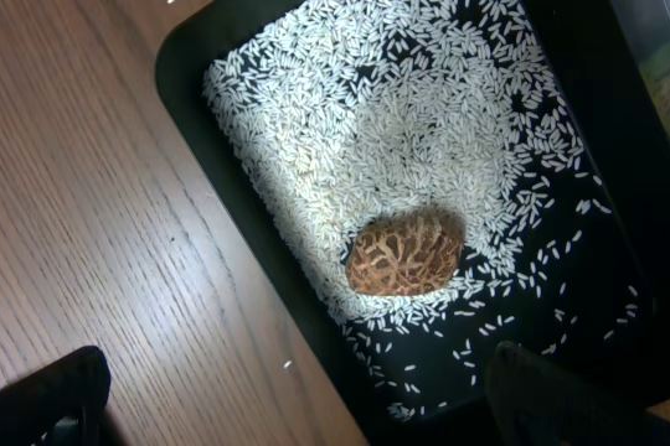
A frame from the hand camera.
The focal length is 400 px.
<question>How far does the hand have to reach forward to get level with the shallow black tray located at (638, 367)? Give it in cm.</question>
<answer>9.5 centimeters</answer>
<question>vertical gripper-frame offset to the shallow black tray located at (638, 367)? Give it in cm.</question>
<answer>down: 9.8 centimeters</answer>
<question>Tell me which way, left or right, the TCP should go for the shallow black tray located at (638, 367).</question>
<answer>right</answer>
